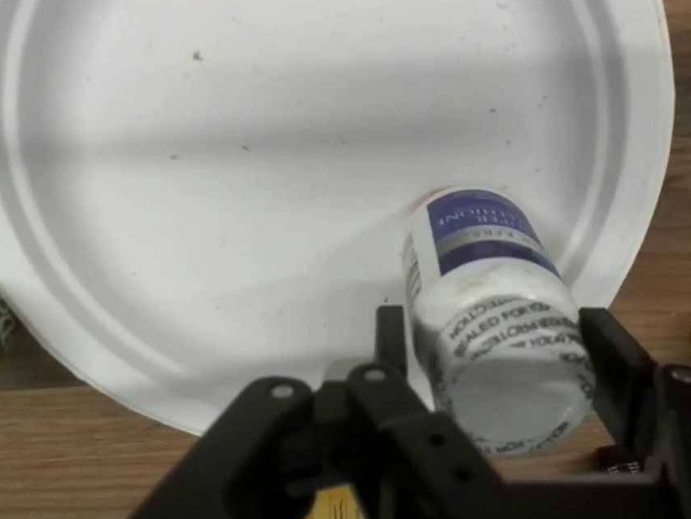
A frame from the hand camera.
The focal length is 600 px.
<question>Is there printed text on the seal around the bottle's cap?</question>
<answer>Yes, there's printed text.</answer>
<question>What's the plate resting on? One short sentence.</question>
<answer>The plate is on a wooden surface.</answer>
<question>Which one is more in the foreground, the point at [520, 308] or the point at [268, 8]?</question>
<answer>The point at [520, 308]</answer>
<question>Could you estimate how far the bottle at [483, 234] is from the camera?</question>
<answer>Roughly 165 mm</answer>
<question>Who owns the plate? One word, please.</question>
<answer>Unknown</answer>
